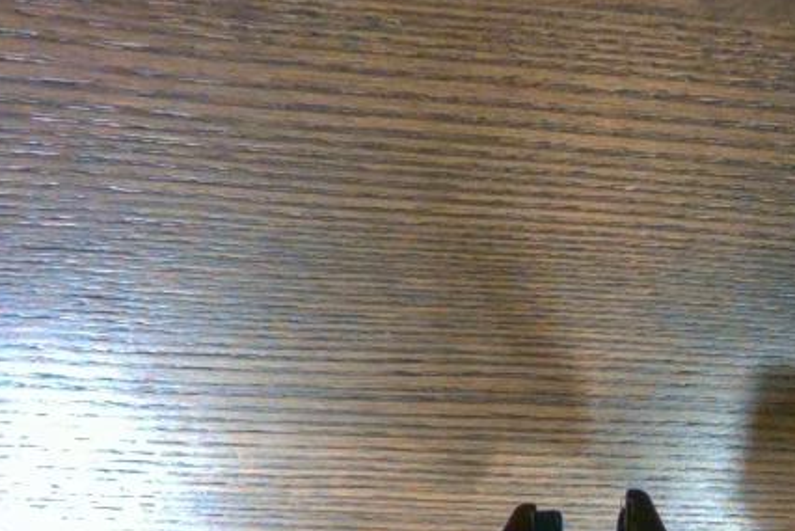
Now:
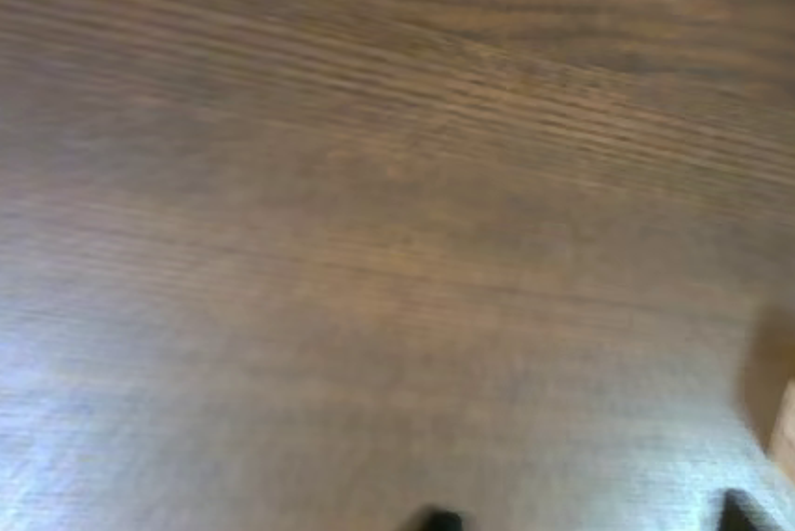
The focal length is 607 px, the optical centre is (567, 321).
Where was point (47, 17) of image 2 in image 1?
out of view
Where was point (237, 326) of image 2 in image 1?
out of view
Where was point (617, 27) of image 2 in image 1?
out of view
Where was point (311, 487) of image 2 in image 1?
out of view
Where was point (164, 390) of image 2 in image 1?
out of view
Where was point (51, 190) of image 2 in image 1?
out of view
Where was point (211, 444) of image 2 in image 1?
out of view
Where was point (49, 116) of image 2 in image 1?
out of view
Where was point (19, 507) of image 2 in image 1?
out of view
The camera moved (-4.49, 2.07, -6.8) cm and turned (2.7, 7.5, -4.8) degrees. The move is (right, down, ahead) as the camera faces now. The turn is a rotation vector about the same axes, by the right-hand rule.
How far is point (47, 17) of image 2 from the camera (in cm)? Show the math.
In image 1: out of view, so can't triangulate
Depth ~ 12.8 cm
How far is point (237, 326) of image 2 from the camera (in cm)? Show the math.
In image 1: out of view, so can't triangulate
Depth ~ 15.3 cm
